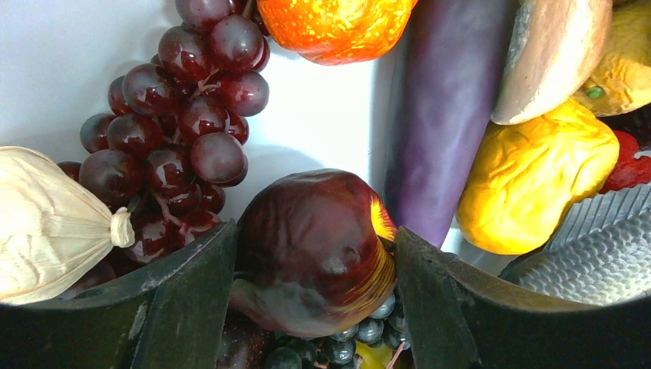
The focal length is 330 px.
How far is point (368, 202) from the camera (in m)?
0.13
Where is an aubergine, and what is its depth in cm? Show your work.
Location: (445, 115)
Opposite edges: (400, 108), (486, 126)
Size in pixels = sqrt((486 - 400)^2 + (126 - 108)^2) = 88 px
Physical size ≈ 4.0 cm
Distance from the camera = focal length * physical size / size in pixels = 330 * 4.0 / 88 = 15.0 cm
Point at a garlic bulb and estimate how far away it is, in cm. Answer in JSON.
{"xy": [49, 223], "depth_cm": 10.0}
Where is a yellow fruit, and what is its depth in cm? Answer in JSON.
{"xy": [537, 181], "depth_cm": 15.6}
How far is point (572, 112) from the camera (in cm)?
15.7
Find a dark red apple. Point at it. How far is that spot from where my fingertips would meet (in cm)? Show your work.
Where the fingertips would meet: at (315, 229), depth ≈ 14.9 cm
Dark red apple: at (315, 239), depth ≈ 12.1 cm
Forward = object depth - fingertip depth = 12.1 - 14.9 = -2.8 cm
Right of the fingertips ≈ 0.0 cm
Down from the fingertips ≈ 0.0 cm
Distance = sqrt(forward^2 + right^2 + down^2) = sqrt((-2.8)^2 + 0.0^2 + 0.0^2) = 2.8 cm
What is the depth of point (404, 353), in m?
0.18
